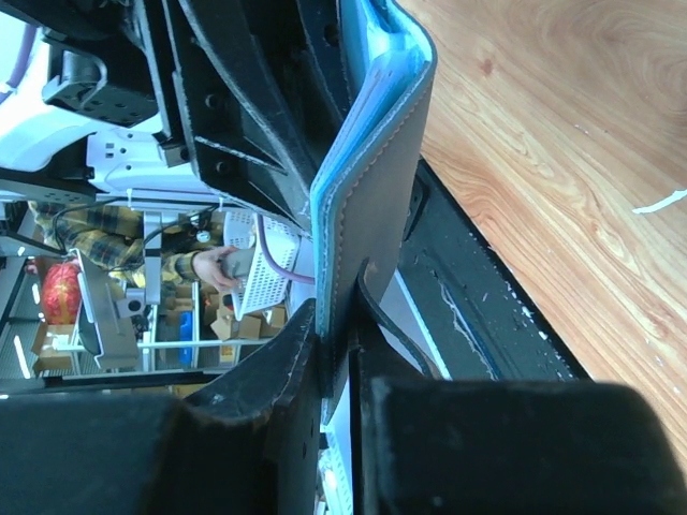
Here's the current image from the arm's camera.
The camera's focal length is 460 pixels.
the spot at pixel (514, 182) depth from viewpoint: 0.361 metres
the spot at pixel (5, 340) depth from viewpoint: 4.474 metres
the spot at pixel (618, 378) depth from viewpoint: 0.268 metres
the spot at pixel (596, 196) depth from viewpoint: 0.287 metres
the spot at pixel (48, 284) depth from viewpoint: 4.245 metres
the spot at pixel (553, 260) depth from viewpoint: 0.320 metres
